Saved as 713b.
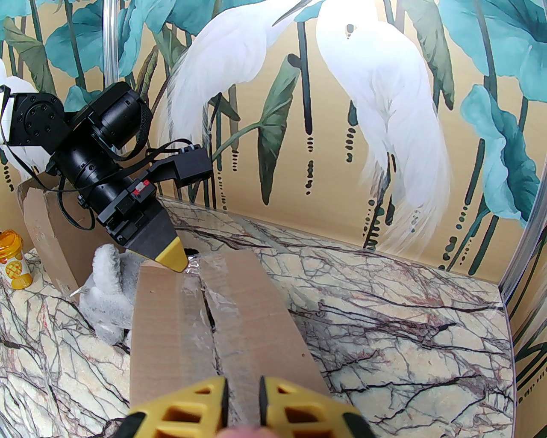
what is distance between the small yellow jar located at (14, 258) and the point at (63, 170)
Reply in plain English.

I get 340 mm.

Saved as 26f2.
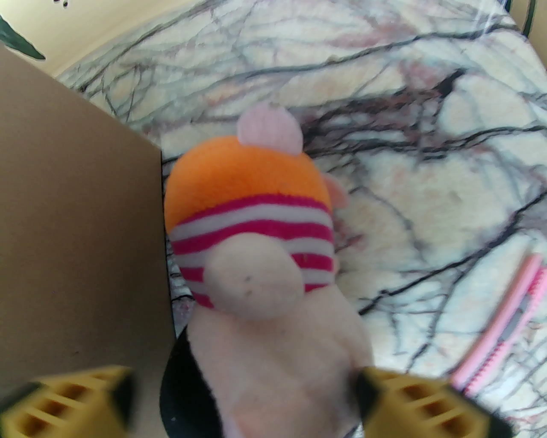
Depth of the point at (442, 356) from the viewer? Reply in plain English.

It's about 138 mm away.

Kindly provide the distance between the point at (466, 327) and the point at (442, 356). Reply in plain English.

Approximately 26 mm.

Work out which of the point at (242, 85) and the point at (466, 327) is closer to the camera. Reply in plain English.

The nearer one is the point at (466, 327).

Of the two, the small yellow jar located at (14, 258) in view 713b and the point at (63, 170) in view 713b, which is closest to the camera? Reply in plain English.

Should be the point at (63, 170) in view 713b.

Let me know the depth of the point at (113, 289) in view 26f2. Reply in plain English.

Close to 148 mm.

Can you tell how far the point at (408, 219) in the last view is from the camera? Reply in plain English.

Somewhere near 160 mm.

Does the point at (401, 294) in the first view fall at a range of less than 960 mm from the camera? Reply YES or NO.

YES

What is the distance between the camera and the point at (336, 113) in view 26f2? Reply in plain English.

Roughly 183 mm.

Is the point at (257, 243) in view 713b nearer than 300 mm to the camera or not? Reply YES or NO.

NO

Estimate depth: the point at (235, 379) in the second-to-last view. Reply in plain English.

The camera is 174 mm from the point at (235, 379) in the second-to-last view.

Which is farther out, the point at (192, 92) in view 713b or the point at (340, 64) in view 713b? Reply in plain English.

The point at (192, 92) in view 713b sits farther back.

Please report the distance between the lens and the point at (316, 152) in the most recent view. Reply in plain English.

I'd estimate 184 mm.

